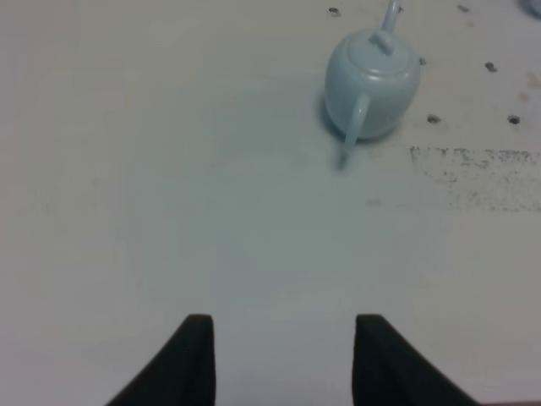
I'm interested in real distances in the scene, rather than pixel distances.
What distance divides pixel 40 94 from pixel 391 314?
1.066 feet

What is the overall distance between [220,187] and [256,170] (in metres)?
0.03

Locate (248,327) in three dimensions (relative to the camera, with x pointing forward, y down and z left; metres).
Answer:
(0.324, 0.079, 0.014)

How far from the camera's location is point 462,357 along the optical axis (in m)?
0.32

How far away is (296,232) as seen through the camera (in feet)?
1.18

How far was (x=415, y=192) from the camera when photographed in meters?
0.38

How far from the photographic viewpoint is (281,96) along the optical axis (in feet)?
1.40

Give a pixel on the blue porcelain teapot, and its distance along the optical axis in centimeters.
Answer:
(372, 80), 35.2 centimeters

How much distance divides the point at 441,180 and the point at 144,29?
290mm

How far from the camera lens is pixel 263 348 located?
0.32 meters

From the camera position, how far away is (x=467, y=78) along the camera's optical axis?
1.432 ft

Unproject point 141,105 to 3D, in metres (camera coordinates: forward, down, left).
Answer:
(0.420, -0.079, 0.105)

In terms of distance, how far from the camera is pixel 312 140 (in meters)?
0.40

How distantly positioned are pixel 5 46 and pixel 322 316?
1.186ft

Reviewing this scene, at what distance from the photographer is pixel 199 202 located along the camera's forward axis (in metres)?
0.37
